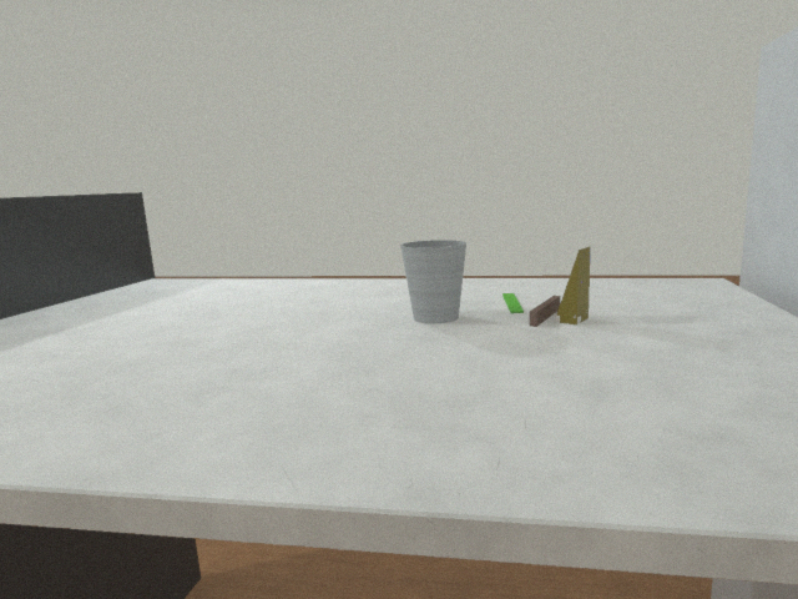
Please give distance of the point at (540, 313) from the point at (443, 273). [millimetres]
138
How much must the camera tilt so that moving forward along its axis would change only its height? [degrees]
78
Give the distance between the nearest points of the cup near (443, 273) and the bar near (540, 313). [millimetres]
100
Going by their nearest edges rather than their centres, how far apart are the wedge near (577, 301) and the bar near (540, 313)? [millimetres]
13
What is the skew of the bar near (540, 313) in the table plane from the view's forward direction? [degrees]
34
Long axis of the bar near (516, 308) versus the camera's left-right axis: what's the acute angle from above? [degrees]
85
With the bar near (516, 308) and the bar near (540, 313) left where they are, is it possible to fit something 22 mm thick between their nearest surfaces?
yes
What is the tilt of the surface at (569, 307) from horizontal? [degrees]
90
